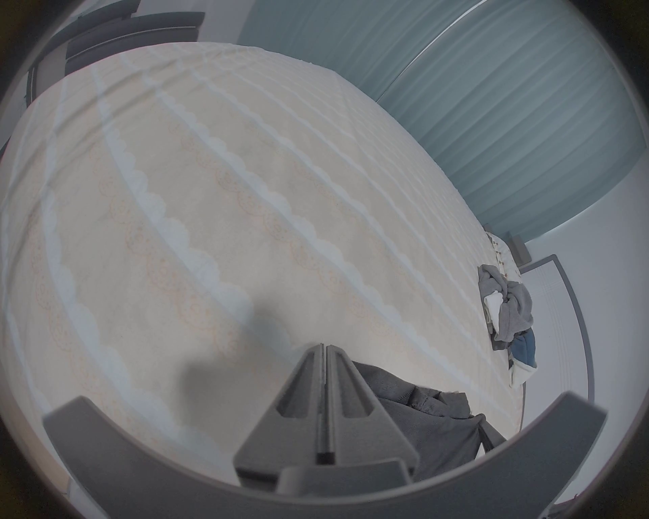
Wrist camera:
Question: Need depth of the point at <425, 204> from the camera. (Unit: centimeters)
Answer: Roughly 33.4 cm

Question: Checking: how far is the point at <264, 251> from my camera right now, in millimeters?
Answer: Roughly 117 mm

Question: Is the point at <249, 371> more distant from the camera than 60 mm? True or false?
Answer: True

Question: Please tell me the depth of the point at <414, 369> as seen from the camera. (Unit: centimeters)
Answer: Roughly 14.3 cm

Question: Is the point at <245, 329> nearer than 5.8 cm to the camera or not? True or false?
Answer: False

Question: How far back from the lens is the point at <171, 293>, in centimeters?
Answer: Roughly 7.8 cm

